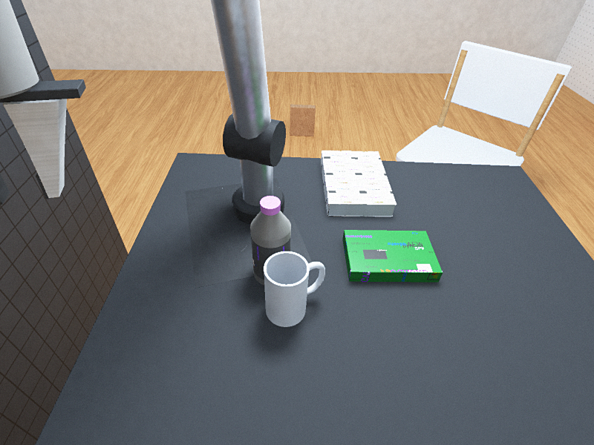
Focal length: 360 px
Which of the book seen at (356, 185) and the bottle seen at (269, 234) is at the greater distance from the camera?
the book
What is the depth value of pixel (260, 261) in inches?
23.0 inches
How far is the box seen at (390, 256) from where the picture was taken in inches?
25.4 inches
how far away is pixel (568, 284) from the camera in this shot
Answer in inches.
25.5 inches
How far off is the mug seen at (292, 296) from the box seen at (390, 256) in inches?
8.8 inches
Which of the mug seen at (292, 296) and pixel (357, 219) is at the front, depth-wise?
the mug seen at (292, 296)
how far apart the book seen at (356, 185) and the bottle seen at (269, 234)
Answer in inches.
12.4 inches
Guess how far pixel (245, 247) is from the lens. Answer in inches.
27.1 inches
